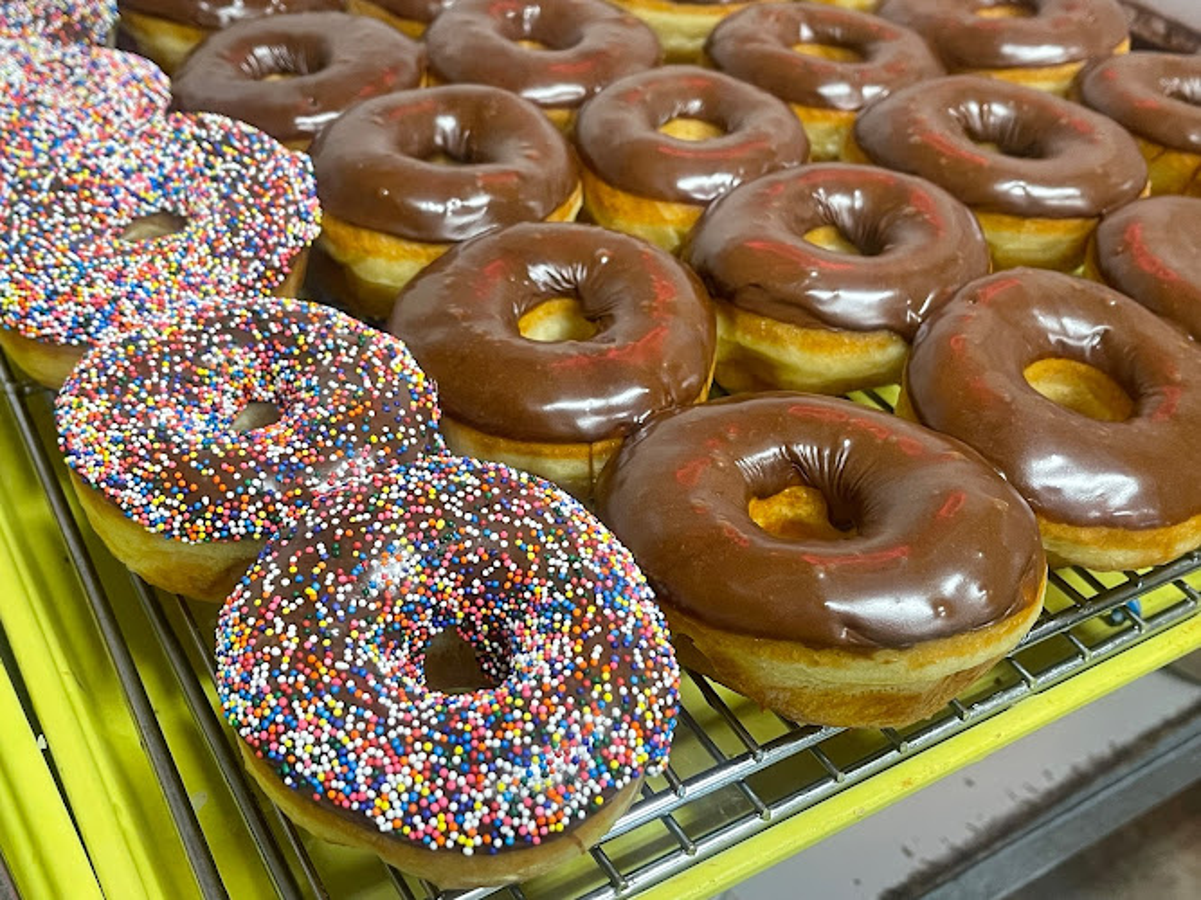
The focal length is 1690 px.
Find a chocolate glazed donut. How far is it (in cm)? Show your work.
Position in the image: (834, 569)
Edges: (604, 479), (1029, 623)
Size in pixels = sqrt((1029 - 604)**2 + (623 - 479)**2) = 449 px
Real size ~ 9.5 cm
Distance = focal length * real size / size in pixels = 1690 * 9.5 / 449 = 35.8 cm
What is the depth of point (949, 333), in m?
0.412
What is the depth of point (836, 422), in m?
0.384
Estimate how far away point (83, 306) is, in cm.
40.1
